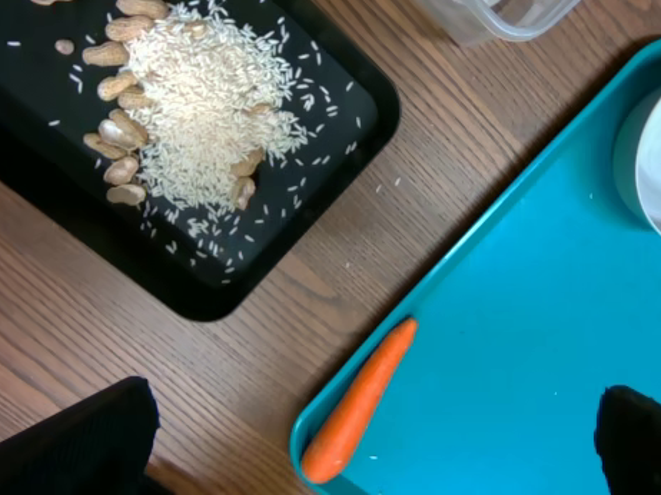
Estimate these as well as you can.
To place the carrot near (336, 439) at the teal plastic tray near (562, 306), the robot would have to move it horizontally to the right in the image.
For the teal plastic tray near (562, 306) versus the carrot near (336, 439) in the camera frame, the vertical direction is up.
